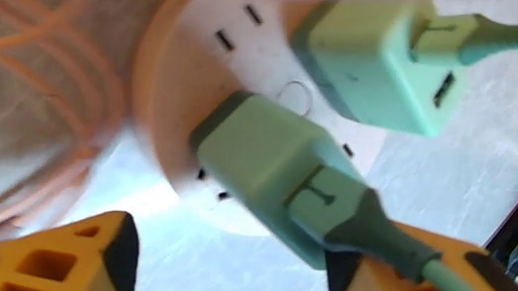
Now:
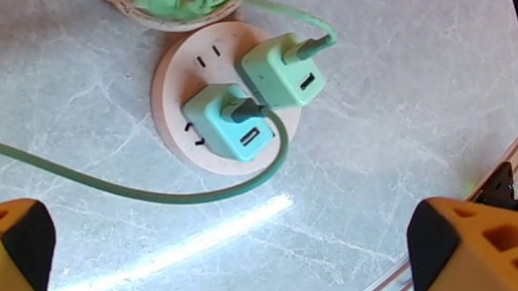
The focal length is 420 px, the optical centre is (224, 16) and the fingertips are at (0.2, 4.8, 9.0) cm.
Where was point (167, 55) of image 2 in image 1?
[152, 34]
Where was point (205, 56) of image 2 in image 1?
[232, 29]
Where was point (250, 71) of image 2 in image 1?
[328, 63]
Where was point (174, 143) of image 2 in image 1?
[179, 198]
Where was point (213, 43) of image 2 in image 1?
[248, 0]
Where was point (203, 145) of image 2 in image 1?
[231, 200]
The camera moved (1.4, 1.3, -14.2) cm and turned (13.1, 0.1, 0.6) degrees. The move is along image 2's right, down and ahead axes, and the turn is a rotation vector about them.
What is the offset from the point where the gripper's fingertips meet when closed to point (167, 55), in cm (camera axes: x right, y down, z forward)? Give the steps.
Match in image 1: (152, 34)
Lens distortion: small
Without the rotation = (152, 34) rotated by (-13.1, -0.1, -0.6) degrees = (149, 134)
Shift in y = 134 - 55 = 79 px
Pixels from centre = 134 - 16 = 118 px
Depth = (focal length · move down - pixels from centre · move ahead) / shift = (420 · 1.3 - 118 · (-14.2)) / 79 = (546 - (-1675.6)) / 79 = 2221.6 / 79 = 28.1 cm
Right of the camera = (x - centre x) · depth / focal length = (167 - 224) · 28.1 / 420 = -3.8 cm
Down from the camera = (y - centre y) · depth / focal length = (55 - 16) · 28.1 / 420 = 2.6 cm
From the fingertips = (right, down, depth) - fingertips = (-3.8, 2.6, 28.1) - (0.2, 4.8, 9.0) = (-4.0, -2.2, 19.1) cm
Between the fingers? no
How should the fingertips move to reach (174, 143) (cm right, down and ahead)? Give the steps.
Match in image 1: (179, 198)
Lens distortion: small
Without the rotation = (179, 198) rotated by (-13.1, -0.1, -0.6) degrees = (175, 328)
Shift in y = 328 - 143 = 185 px
Pixels from centre = 328 - 16 = 312 px
Depth = (focal length · move down - pixels from centre · move ahead) / shift = (420 · 1.3 - 312 · (-14.2)) / 185 = (546 - (-4430.4)) / 185 = 4976.4 / 185 = 26.9 cm
Right of the camera ≈ -3.3 cm
Down from the camera ≈ 8.5 cm
From the fingertips = (right, down, depth) - fingertips = (-3.3, 8.5, 26.9) - (0.2, 4.8, 9.0) = (-3.5, 3.7, 17.9) cm
Between the fingers? no
